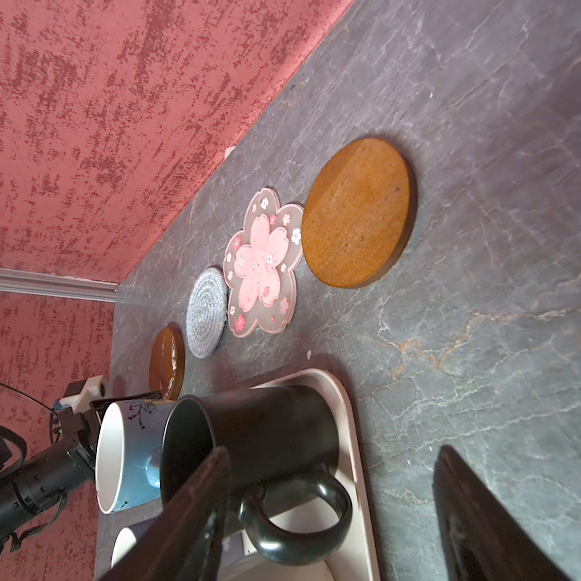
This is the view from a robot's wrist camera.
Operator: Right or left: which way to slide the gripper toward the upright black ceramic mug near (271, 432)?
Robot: Should be left.
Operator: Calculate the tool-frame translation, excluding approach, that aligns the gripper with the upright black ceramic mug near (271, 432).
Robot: The gripper should go 1.4 in to the left and 3.2 in down.
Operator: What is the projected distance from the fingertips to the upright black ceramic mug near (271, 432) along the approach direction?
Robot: Close to 3.3 in.
